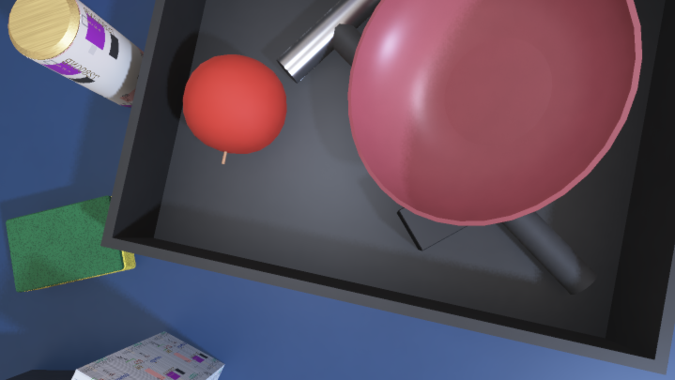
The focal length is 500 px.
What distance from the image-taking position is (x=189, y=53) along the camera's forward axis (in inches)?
17.63

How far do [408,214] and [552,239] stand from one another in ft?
0.364

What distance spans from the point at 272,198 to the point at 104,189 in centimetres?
16.0

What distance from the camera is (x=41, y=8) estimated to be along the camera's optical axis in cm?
33.1

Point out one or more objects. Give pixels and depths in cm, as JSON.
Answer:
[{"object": "sponge", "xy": [63, 246], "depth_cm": 42.5}, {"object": "bowl", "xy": [493, 85], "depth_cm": 37.8}, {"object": "can", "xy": [75, 42], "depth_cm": 33.5}]

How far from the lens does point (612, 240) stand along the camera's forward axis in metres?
0.414

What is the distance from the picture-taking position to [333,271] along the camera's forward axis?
429 millimetres

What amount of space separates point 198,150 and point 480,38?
25.2 centimetres

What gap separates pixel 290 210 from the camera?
43.7cm

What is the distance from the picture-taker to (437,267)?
16.65 inches

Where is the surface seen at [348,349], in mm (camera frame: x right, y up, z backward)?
(9, -135, -425)

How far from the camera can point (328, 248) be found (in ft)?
1.416

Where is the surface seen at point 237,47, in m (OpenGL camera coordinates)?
(-0.091, 0.129, -0.455)

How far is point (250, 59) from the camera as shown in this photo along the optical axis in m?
0.387
